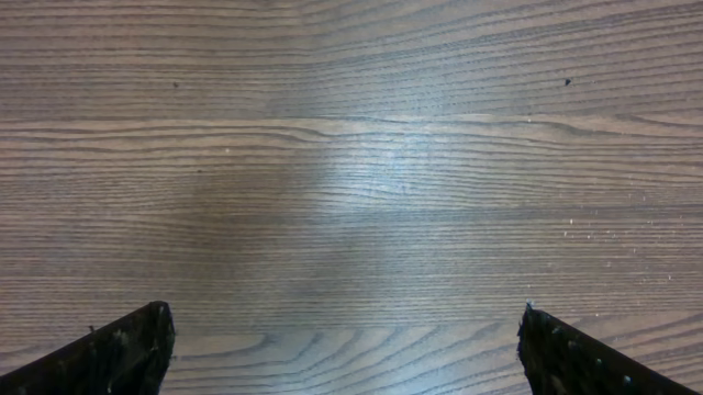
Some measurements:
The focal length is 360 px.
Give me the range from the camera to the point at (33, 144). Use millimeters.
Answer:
255
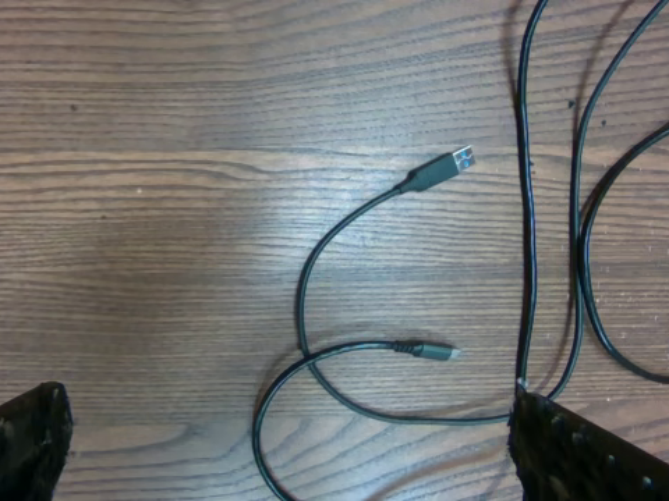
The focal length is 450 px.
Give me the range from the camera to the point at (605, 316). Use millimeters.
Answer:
302
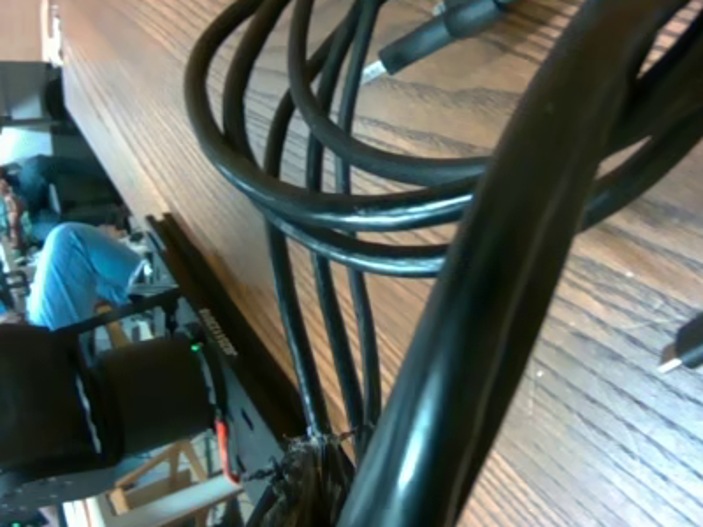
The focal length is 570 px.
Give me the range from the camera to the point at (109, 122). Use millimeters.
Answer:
560
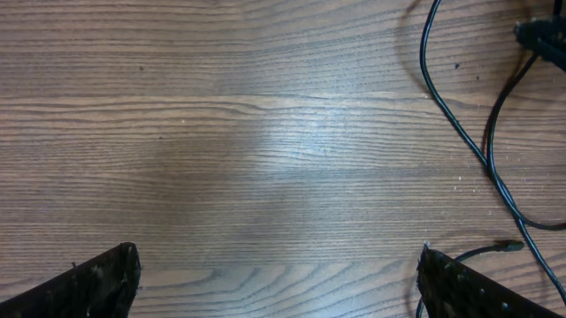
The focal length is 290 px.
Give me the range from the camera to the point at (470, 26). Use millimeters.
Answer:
280
